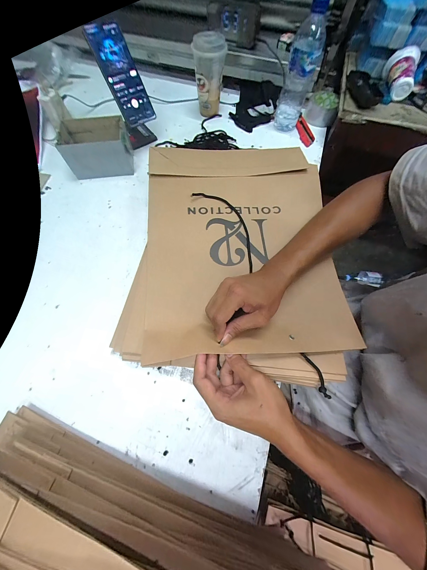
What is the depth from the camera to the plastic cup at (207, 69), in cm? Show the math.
Opposite edges: (206, 31), (217, 114)
Actual size across the view ≈ 22.8 cm
Apparent size = sqrt((217 - 206)^2 + (114 - 31)^2) = 84 px
Focal length ≈ 200 px
Depth = focal length * actual size / apparent size = 200 * 22.8 / 84 = 54.3 cm
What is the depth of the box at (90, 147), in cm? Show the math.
Opposite edges: (55, 147), (131, 147)
Actual size across the view ≈ 18.3 cm
Apparent size = 131 - 55 = 76 px
Depth = focal length * actual size / apparent size = 200 * 18.3 / 76 = 48.2 cm
